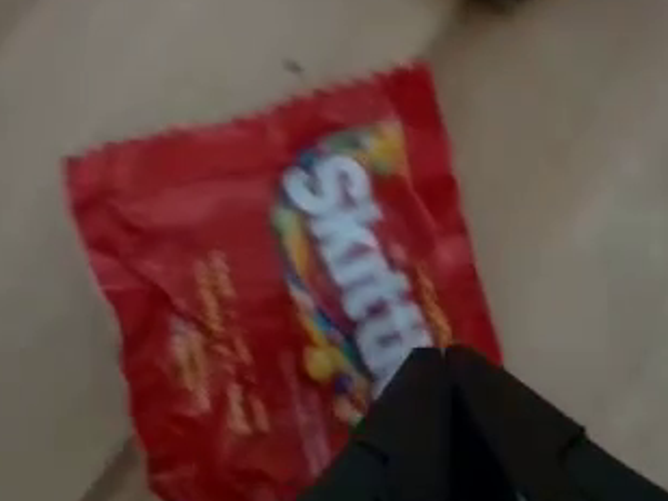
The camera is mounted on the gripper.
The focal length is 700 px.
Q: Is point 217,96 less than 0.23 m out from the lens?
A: yes
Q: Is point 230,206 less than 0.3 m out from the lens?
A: yes
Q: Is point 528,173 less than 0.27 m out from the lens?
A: yes
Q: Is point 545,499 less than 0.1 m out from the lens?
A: yes
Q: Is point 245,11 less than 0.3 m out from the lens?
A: yes
